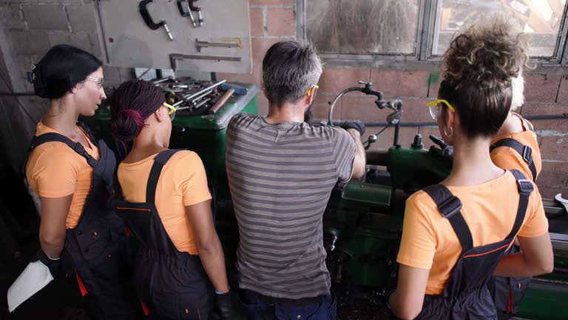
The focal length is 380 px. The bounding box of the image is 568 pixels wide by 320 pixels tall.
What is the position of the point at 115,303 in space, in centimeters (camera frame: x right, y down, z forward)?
(-71, 60, 160)

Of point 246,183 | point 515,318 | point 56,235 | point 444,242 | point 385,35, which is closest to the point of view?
point 444,242

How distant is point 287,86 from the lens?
106 centimetres

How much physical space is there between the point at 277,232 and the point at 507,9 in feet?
6.65

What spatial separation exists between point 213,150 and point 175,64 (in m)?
0.87

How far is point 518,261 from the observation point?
42.9 inches

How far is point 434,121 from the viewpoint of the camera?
249 cm

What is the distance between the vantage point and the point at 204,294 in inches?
52.4

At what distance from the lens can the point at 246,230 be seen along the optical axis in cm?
115

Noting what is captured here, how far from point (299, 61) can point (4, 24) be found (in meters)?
2.69

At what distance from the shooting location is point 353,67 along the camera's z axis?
8.06ft

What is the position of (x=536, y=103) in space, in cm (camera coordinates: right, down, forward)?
(150, -34, 229)

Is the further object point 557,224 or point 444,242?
point 557,224

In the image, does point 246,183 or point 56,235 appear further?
point 56,235

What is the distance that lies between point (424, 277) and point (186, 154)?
28.8 inches

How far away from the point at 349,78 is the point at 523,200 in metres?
1.69

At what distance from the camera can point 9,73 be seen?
2787 mm

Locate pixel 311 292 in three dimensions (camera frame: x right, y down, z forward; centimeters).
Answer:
(9, 41, 120)

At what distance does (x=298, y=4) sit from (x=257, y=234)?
1.74 metres

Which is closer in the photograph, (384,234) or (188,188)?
(188,188)

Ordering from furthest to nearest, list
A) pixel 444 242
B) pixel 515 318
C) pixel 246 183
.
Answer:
pixel 515 318
pixel 246 183
pixel 444 242

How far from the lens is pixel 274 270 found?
1169 millimetres

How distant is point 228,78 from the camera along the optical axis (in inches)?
106
